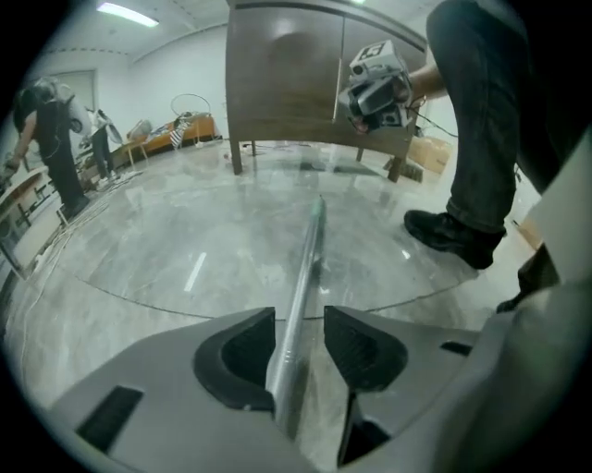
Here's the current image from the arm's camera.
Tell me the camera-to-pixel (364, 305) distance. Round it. Around 17 cm
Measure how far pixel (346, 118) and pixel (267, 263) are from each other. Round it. Around 58 cm
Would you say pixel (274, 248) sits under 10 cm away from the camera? No
